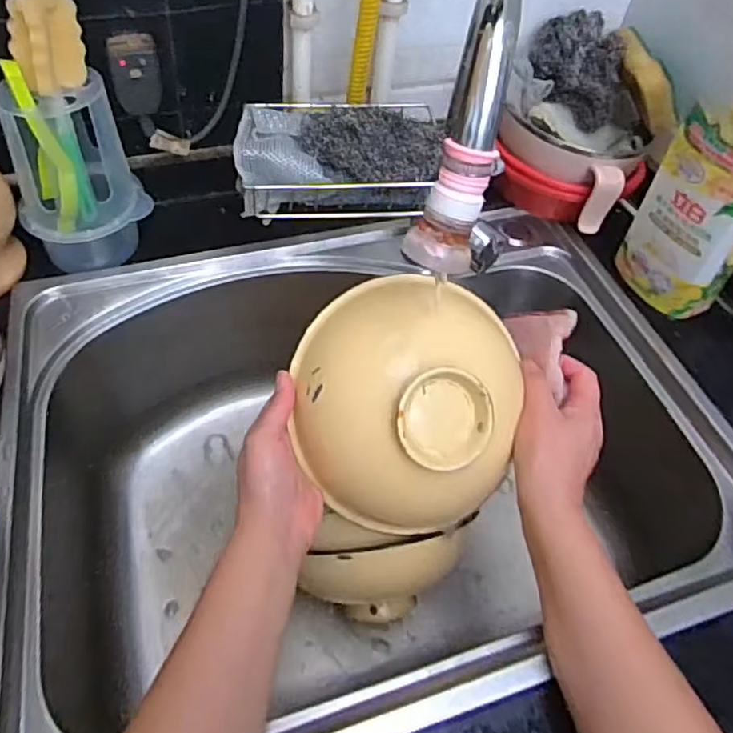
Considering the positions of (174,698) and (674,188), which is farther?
(674,188)

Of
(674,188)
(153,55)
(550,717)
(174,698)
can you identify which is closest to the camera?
(174,698)

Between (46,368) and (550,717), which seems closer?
(550,717)

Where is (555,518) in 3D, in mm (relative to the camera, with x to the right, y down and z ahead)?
(124, 90, 470)

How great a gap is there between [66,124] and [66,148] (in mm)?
21

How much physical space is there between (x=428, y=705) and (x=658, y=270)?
0.416 meters

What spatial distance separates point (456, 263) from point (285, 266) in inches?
12.93

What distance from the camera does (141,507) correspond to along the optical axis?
0.665 metres

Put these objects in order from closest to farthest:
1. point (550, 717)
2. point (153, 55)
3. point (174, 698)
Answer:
point (174, 698) → point (550, 717) → point (153, 55)

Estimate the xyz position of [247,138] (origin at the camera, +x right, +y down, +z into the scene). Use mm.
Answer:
(-100, -194, 496)

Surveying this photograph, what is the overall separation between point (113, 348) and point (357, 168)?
12.21 inches

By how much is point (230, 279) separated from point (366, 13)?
29.8cm

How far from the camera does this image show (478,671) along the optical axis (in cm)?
47.8

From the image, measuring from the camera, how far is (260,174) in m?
0.485

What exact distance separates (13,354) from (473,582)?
0.491 metres

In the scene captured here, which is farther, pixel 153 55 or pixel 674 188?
pixel 674 188

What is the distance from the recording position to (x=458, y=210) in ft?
1.153

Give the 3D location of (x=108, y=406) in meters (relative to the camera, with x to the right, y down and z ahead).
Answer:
(-0.254, 0.028, 0.637)

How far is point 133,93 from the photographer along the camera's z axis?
21.06 inches

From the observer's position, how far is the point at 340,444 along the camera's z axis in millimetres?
477

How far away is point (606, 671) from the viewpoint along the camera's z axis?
42.2 cm

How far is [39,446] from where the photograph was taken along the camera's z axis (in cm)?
52.4

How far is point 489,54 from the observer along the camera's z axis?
315mm
